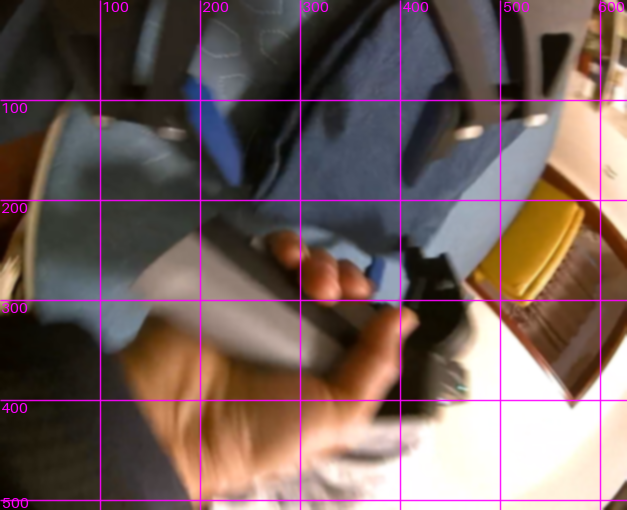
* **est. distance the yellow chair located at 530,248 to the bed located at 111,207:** 75.3 in.
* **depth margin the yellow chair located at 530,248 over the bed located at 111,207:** 43.5 in.
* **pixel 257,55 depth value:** 4.7 in.
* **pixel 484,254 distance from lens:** 52.1 in.
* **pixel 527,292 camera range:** 47.3 in.
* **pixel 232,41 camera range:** 4.2 in.
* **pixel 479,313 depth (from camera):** 81.4 in.
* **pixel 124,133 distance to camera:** 4.3 in.
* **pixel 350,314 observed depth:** 4.4 in.
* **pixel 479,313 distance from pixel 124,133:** 106.0 in.
